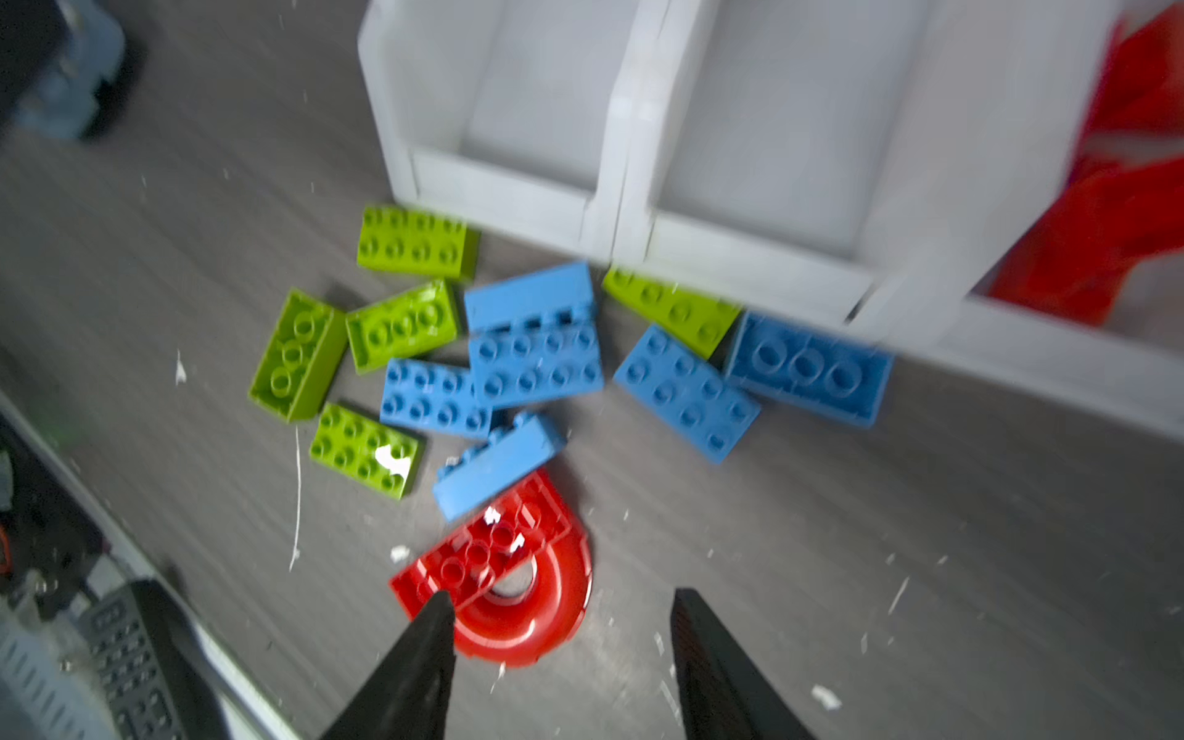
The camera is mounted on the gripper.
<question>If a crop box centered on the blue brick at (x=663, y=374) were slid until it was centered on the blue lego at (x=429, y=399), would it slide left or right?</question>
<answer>left</answer>
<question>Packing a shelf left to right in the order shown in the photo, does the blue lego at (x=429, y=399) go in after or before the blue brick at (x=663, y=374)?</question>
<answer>before</answer>
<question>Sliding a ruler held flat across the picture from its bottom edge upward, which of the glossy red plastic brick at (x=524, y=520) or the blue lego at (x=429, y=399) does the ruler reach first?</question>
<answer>the glossy red plastic brick</answer>
